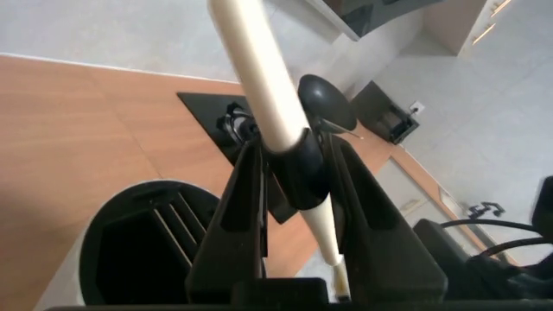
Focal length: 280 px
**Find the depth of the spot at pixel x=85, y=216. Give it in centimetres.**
The spot at pixel x=85, y=216 sits about 38 cm away.

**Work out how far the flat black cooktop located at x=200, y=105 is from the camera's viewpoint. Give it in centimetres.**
The flat black cooktop located at x=200, y=105 sits about 76 cm away.

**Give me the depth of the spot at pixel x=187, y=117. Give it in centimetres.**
It's 71 cm away.

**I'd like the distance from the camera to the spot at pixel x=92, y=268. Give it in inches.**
7 in or so.

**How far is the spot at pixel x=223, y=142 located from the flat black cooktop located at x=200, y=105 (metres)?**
Around 0.12 m.

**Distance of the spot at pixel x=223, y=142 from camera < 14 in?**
No

